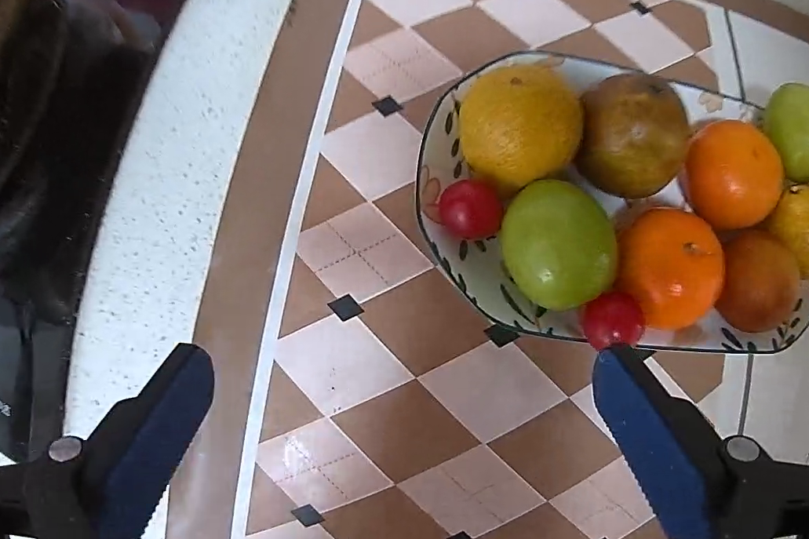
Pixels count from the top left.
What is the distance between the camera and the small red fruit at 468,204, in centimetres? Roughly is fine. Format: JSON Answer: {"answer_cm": 22}
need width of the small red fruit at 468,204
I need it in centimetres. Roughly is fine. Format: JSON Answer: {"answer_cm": 3}
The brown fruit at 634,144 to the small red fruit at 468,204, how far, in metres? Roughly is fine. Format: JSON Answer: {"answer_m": 0.08}
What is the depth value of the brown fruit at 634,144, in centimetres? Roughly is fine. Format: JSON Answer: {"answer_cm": 20}
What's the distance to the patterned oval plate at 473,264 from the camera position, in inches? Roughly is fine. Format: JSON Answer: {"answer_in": 9}
